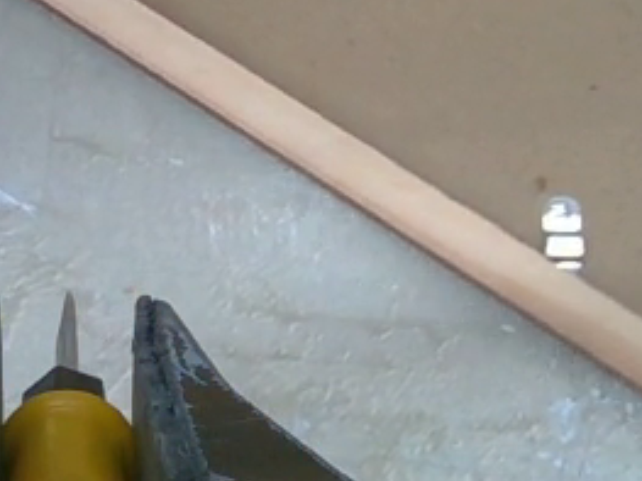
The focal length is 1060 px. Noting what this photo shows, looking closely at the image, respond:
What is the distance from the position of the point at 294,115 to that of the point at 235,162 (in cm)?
2.2

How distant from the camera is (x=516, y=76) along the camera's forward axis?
11.42 inches

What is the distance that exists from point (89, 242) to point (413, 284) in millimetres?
90

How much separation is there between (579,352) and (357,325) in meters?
0.055

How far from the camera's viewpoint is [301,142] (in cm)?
29.0

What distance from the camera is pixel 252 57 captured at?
292 mm

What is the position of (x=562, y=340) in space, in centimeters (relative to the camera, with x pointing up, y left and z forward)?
(-2.5, -5.9, 29.1)

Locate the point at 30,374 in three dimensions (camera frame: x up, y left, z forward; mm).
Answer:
(-39, 83, 298)

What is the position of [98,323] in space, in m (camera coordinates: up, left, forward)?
(-0.024, 0.063, 0.298)

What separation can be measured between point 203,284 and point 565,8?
120mm

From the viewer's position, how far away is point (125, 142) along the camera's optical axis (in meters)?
0.300

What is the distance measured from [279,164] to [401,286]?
0.046 metres

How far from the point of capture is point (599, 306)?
0.946ft

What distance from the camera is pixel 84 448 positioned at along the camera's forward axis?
4.46 inches

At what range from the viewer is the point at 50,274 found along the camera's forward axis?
0.299 metres

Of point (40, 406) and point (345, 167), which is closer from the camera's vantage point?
point (40, 406)

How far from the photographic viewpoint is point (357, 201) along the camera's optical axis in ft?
0.949

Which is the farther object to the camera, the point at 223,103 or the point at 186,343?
the point at 223,103

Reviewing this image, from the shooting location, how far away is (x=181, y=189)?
0.299m

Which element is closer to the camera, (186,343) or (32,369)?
(186,343)
